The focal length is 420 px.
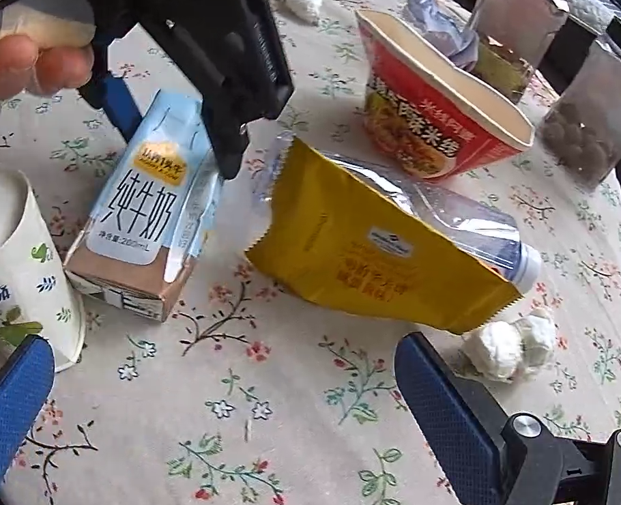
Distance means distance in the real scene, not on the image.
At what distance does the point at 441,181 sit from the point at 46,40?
0.26 metres

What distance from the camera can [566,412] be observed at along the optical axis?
0.24 meters

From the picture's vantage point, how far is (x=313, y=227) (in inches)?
7.93

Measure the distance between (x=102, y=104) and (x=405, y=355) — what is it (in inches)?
7.08

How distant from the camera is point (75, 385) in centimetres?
17.2

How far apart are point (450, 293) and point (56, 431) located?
0.20 metres

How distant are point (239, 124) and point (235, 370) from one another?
0.382ft

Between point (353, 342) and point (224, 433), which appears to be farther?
point (353, 342)

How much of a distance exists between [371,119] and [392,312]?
0.15 metres

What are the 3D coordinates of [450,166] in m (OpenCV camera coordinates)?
(0.095, -0.055, 0.268)

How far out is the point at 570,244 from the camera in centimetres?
32.3

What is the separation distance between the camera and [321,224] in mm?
200

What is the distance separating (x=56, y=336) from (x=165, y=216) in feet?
0.25

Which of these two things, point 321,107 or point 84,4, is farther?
point 321,107

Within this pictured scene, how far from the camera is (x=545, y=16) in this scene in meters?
0.32

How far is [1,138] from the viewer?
0.744ft

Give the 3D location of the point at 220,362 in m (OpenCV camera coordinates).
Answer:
(-0.043, 0.055, 0.201)

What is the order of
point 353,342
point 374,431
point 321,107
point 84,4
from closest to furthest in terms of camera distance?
point 84,4, point 374,431, point 353,342, point 321,107

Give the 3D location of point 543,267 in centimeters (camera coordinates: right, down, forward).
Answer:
(18.7, 1.4, 30.0)

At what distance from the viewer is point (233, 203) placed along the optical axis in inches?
9.90

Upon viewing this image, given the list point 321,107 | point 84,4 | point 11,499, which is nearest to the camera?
point 84,4

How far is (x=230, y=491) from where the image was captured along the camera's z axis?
17.0cm

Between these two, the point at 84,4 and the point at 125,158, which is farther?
the point at 125,158
